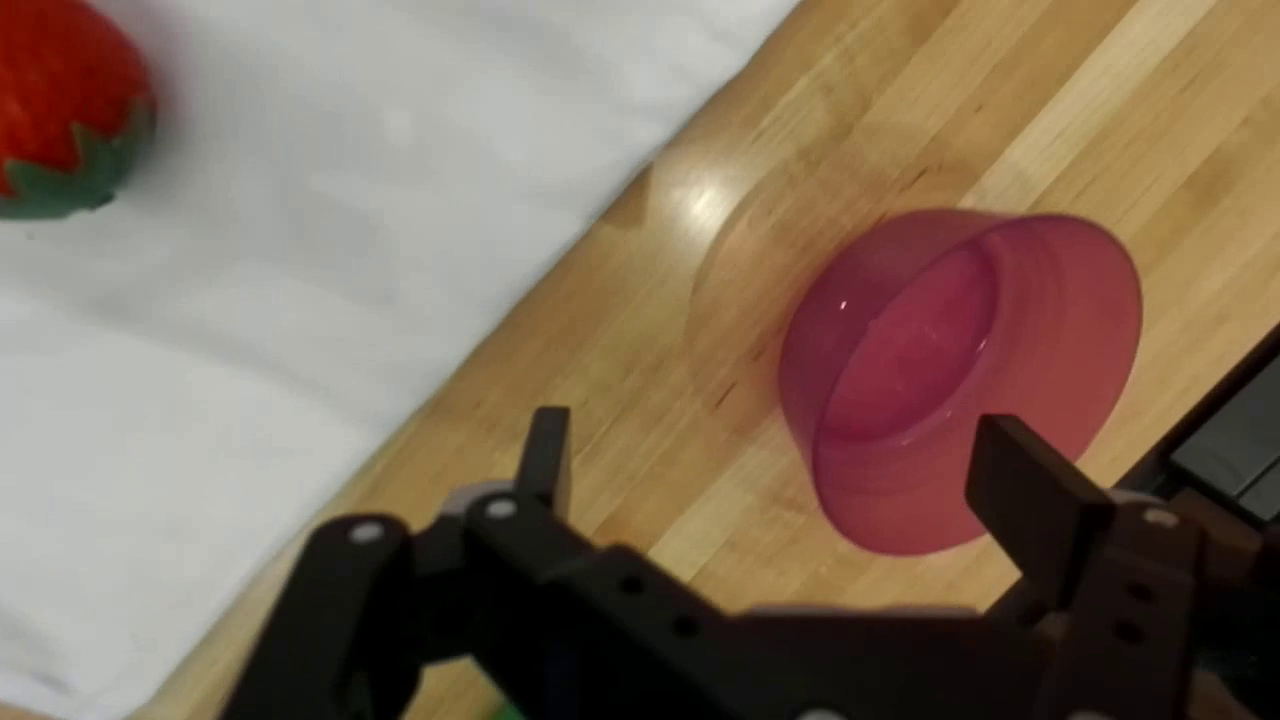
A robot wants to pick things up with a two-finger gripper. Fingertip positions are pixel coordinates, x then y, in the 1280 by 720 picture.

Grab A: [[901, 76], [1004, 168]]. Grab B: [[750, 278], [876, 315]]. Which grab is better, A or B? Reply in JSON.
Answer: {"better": "B", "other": "slips"}

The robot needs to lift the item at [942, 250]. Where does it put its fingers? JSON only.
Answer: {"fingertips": [[728, 355], [843, 407]]}

